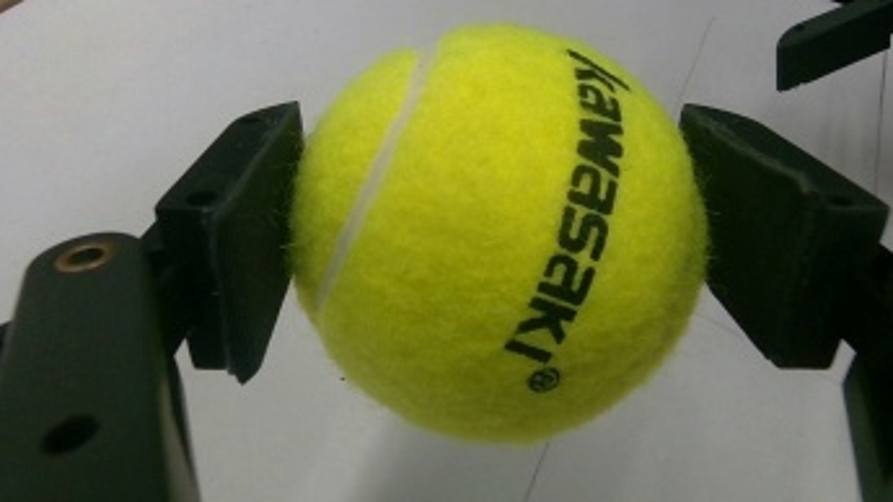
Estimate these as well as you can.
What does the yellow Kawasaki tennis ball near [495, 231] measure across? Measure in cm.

Around 6.5 centimeters, I'd say.

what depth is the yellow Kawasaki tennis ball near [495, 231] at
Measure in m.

Its depth is about 0.075 meters.

